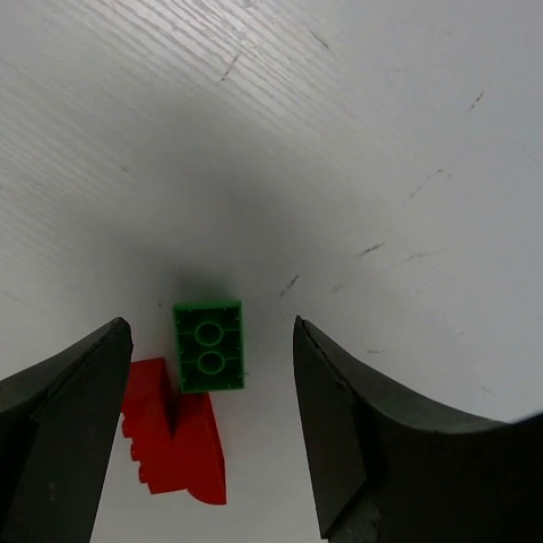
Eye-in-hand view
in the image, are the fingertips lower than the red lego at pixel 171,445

no

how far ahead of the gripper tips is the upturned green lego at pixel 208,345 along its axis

roughly 0.026 m

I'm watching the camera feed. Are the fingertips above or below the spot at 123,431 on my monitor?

above

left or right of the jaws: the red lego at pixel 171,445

left

